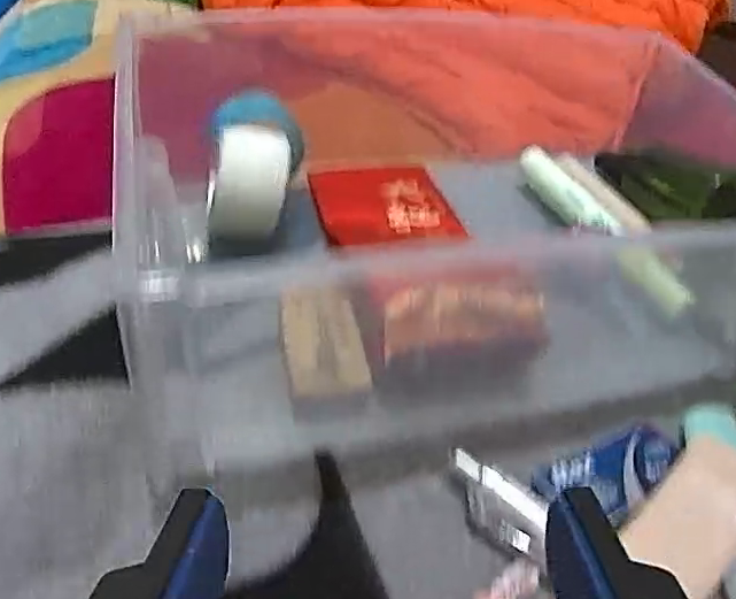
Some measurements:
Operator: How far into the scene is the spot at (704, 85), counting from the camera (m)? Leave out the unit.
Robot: 0.294
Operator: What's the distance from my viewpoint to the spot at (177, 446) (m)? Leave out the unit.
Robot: 0.181
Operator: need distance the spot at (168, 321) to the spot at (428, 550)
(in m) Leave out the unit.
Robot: 0.095
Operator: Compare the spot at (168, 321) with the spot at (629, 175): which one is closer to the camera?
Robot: spot at (168, 321)
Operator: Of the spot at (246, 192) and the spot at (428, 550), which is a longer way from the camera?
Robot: spot at (246, 192)
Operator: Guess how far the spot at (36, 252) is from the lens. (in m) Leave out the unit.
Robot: 0.254
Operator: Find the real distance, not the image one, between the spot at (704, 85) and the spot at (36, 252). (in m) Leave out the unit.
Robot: 0.301
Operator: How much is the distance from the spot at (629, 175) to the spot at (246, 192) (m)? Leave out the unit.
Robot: 0.174
